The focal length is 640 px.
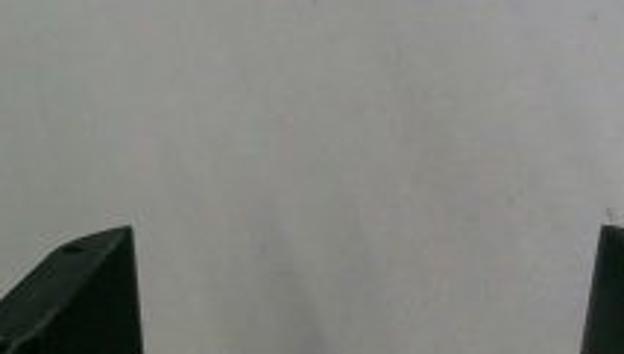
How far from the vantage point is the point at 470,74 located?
0.20 meters

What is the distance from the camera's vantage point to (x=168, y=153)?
0.19 meters

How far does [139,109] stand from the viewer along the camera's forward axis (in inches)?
7.45

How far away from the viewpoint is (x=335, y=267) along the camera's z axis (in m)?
0.18

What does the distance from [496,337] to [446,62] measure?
0.08 meters

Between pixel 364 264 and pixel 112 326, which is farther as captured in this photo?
pixel 364 264

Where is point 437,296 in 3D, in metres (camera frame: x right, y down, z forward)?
(0.036, 0.034, 0.180)

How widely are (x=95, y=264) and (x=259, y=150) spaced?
0.10m

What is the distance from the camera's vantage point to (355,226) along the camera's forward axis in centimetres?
18.4

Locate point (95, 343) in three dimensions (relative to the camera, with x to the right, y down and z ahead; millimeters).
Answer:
(-29, 23, 84)

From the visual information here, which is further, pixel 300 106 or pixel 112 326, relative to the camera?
pixel 300 106

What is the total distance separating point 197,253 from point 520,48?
0.12 meters

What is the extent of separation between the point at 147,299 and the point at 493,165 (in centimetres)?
10.8

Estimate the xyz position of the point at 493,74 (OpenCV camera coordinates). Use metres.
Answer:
(0.055, -0.030, 0.196)

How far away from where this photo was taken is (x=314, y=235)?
0.18 metres

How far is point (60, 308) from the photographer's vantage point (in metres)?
0.07

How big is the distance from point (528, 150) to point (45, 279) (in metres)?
0.15

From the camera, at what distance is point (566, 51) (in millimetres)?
198

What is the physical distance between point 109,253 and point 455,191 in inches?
4.71

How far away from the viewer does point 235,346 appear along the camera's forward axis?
175 mm

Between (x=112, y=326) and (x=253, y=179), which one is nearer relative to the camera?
(x=112, y=326)
